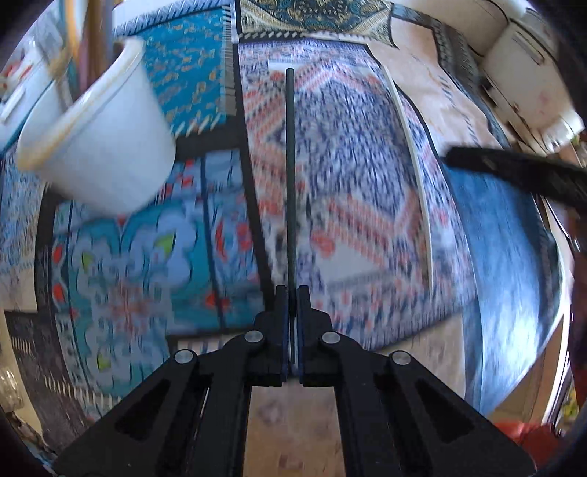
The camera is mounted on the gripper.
**Question:** Between the spot at pixel (222, 361) and the spot at pixel (300, 308), what's closest to the camera? Reply in plain English.
**Answer:** The spot at pixel (222, 361), by the look of it.

**Question:** What is the distance between the camera and the spot at pixel (328, 337)? Use inches. Reply in plain English.
**Answer:** 3.0 in or so.

**Question:** Give me the depth of the spot at pixel (166, 319). Use inches. Reply in plain English.
**Answer:** About 4.6 in from the camera.

**Question:** How much distance separates the camera from the spot at pixel (451, 367)? Use inches. Reply in plain English.
**Answer:** It's roughly 5.0 in from the lens.

**Question:** How far away from the viewer does the spot at pixel (477, 164) sit? Use inches. Reply in plain English.
**Answer:** 4.6 in, roughly.

**Question:** What distance separates the spot at pixel (159, 237) from the camera? Use inches. Reply in plain English.
**Answer:** Close to 5.1 in.

